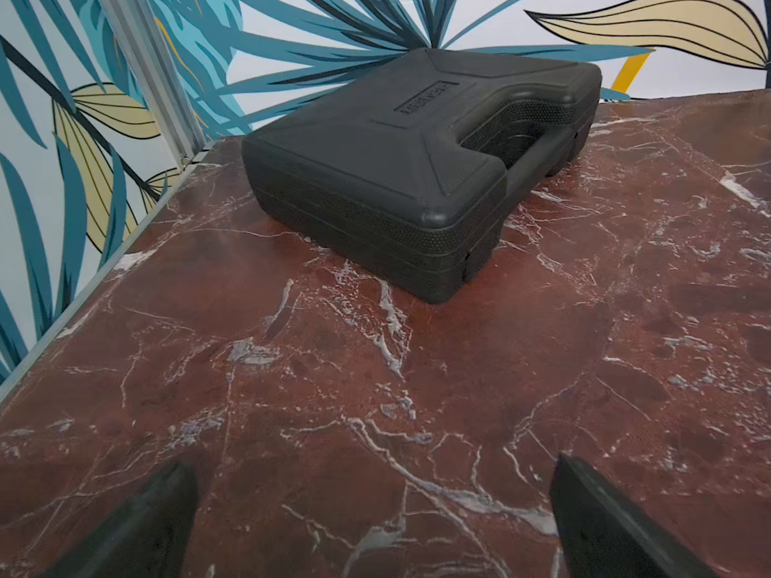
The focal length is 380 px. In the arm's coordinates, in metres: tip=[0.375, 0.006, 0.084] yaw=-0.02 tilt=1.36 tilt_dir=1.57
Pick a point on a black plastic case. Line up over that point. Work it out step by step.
Black plastic case: at (417, 172)
Spot straight below the gripper: (390, 566)
Gap right in the image ≈ 0.025 m
Gap up in the image ≈ 0.154 m
Image right, in the arm's axes = (cos(yaw), sin(yaw)) = (cos(-0.02), sin(-0.02)) = (1.000, -0.020)
Image up, in the arm's axes = (-sin(yaw), cos(yaw)) = (0.020, 1.000)
Move = gap right × image right + gap up × image up = 0.025 × (1.000, -0.020) + 0.154 × (0.020, 1.000) = (0.028, 0.153) m
Target = tip + move = (0.375, 0.006) + (0.028, 0.153) = (0.403, 0.159) m
Distance to move = √(0.028² + 0.153²) = 0.156 m
Lined up before moving (within 0.02 m)? 0.156 ≥ 0.02, so no
